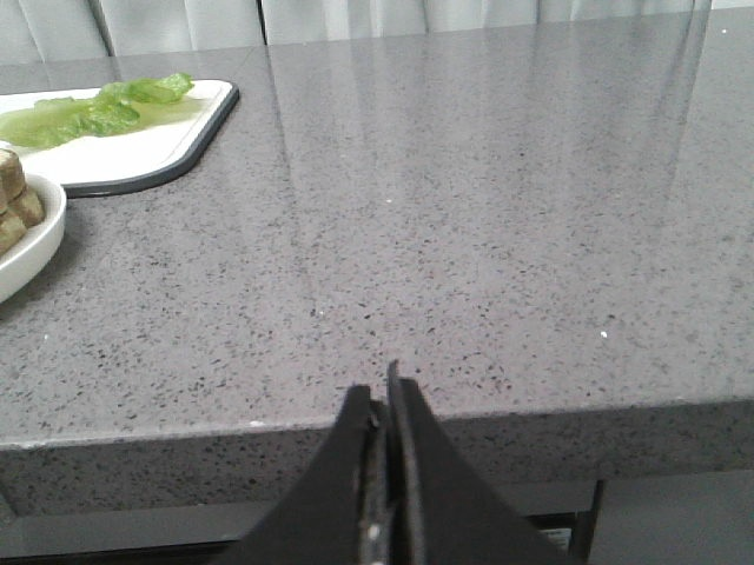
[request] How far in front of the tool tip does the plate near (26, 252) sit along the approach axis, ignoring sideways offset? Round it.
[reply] approx. 16 centimeters
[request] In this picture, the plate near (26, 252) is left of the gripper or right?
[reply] left
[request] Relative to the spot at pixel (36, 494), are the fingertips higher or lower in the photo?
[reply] higher
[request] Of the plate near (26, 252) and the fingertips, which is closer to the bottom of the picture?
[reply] the fingertips
